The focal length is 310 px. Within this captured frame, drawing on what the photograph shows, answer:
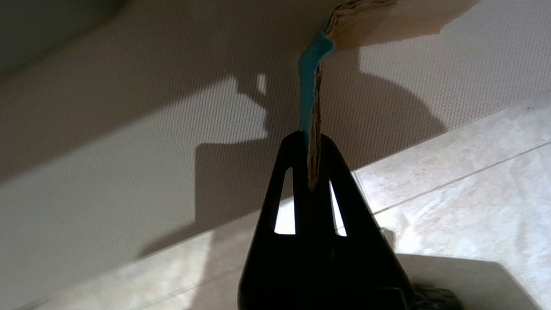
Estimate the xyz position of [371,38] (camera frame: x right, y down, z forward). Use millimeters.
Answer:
(40, -49, 130)

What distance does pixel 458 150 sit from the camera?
537 mm

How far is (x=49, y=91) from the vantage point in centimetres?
14.5

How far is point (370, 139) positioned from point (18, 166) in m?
0.17

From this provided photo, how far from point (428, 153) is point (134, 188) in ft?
1.70

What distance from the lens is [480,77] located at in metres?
0.14

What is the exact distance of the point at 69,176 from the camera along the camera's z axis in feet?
0.48

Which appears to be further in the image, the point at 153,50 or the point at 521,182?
the point at 521,182

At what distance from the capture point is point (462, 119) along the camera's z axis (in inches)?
5.35

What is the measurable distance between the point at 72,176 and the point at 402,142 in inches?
6.06

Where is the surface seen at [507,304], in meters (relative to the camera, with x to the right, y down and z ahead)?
(0.419, 0.269, 0.546)

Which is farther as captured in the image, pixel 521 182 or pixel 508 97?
pixel 521 182

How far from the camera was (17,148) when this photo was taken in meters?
0.15

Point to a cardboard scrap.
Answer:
(393, 14)

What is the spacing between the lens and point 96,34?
0.14 m

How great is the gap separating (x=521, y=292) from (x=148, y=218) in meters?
0.68

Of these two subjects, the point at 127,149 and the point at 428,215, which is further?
the point at 428,215

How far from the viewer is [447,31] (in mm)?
135
